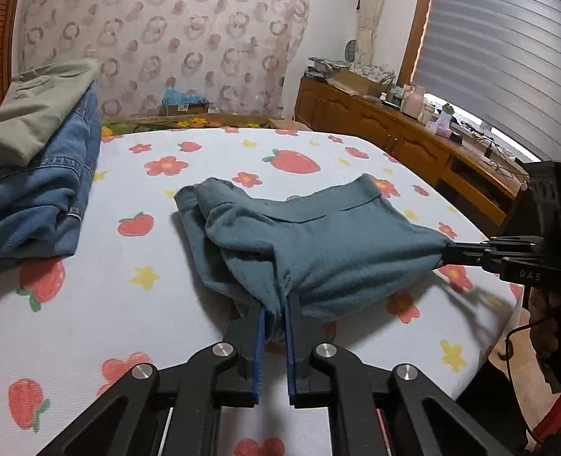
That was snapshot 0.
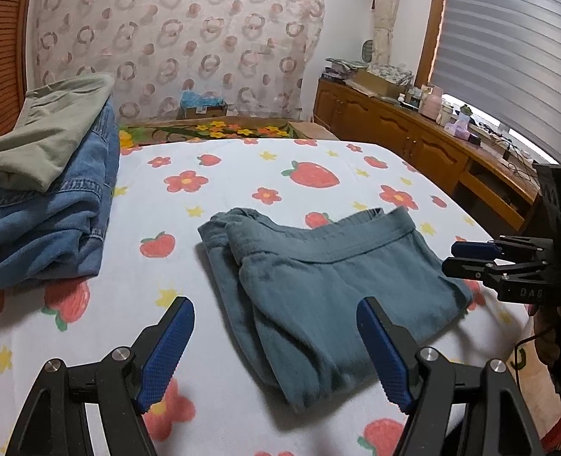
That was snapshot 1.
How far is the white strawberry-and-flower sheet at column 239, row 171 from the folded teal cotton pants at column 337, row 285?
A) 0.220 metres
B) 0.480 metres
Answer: A) 0.220 metres
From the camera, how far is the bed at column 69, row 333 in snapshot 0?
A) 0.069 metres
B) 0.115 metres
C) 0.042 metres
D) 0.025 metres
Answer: B) 0.115 metres
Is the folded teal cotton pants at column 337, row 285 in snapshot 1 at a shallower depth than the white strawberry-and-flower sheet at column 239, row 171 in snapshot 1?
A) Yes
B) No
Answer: A) Yes
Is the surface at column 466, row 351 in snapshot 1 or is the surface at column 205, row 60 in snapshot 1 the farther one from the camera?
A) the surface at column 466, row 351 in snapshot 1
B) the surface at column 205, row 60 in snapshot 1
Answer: B) the surface at column 205, row 60 in snapshot 1
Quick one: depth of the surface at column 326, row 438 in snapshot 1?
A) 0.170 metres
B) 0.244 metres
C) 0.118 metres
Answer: C) 0.118 metres
